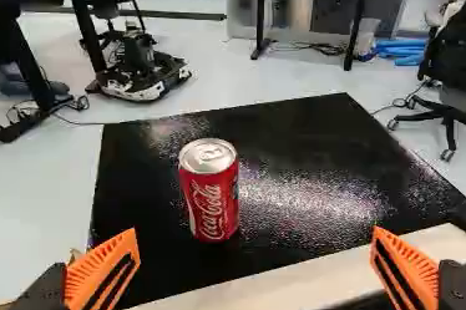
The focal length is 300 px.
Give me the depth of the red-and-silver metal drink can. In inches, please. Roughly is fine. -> approximately 11 in
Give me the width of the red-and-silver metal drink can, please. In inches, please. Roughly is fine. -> approximately 2 in
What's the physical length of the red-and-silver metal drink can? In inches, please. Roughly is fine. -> approximately 4 in
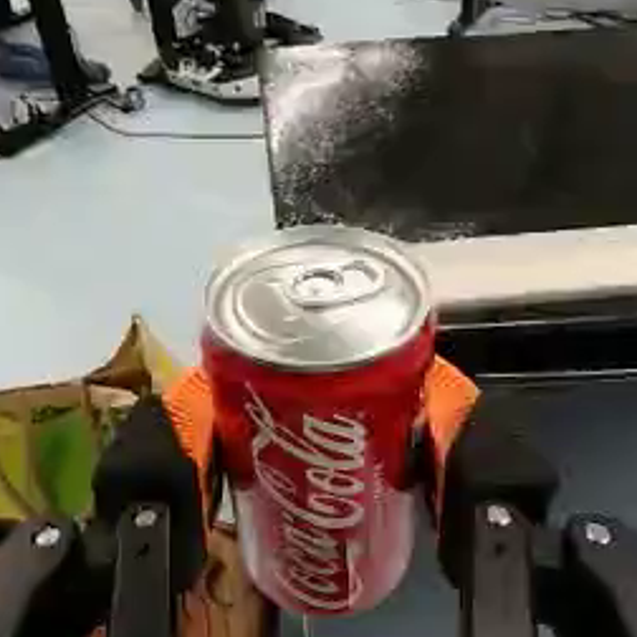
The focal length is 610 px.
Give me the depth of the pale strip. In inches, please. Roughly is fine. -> approximately 13 in
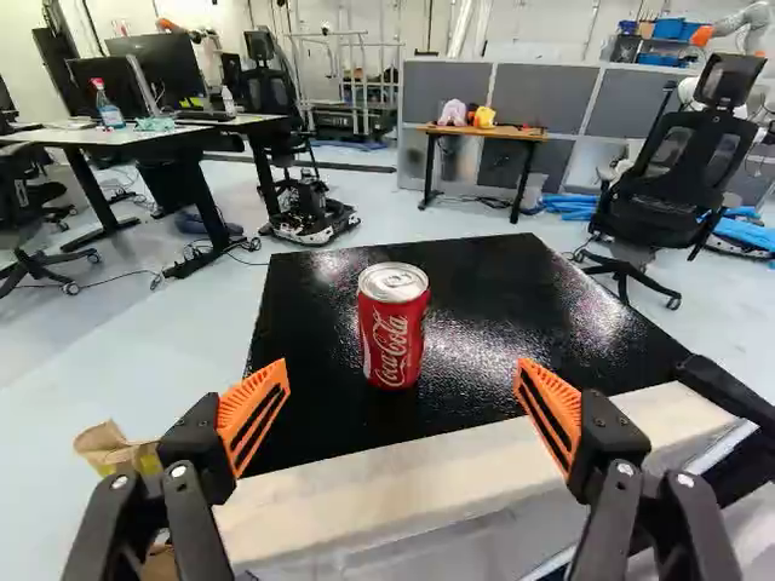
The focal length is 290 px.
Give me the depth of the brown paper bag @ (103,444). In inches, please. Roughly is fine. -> approximately 28 in
